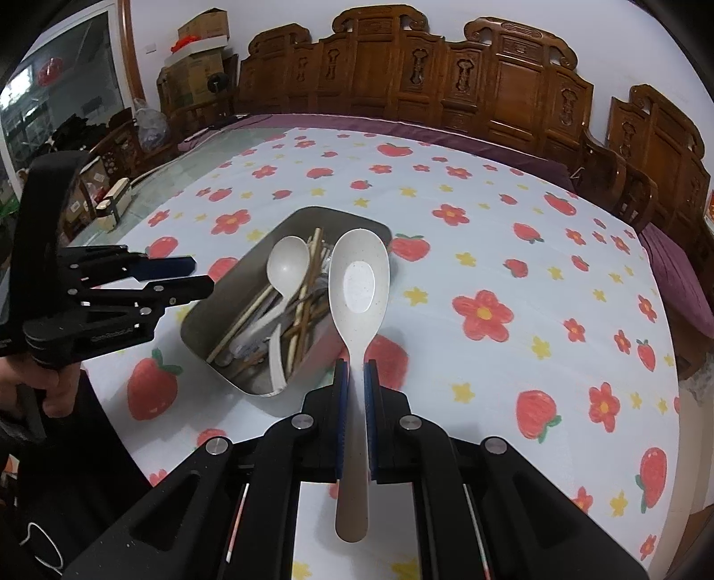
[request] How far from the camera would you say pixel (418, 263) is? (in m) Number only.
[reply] 0.317
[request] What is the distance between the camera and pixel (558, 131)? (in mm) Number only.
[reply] 757
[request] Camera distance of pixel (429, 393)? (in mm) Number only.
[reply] 220
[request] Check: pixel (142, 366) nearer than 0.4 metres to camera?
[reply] yes
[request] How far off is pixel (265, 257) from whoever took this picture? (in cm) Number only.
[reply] 28.6
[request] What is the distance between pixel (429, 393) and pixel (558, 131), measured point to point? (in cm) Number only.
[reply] 125.3
